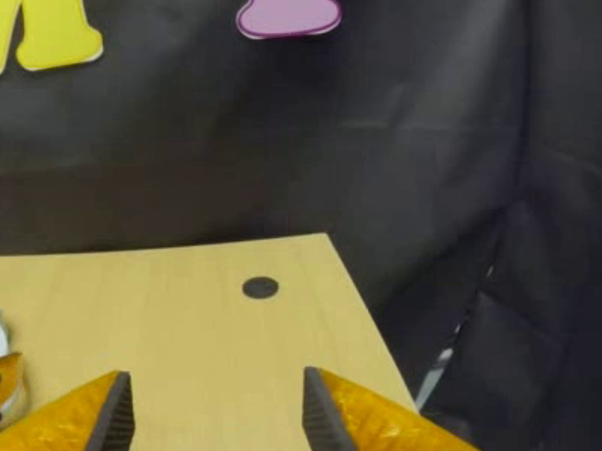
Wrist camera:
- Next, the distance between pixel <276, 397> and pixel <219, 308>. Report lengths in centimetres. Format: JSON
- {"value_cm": 20.6}
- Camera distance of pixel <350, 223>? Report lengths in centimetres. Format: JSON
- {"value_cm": 92.3}
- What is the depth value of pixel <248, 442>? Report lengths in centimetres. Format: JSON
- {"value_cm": 50.3}
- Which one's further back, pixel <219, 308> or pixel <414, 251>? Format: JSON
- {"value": "pixel <414, 251>"}
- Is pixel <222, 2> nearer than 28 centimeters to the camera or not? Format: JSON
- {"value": false}
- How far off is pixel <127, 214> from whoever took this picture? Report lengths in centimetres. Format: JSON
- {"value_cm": 82.8}
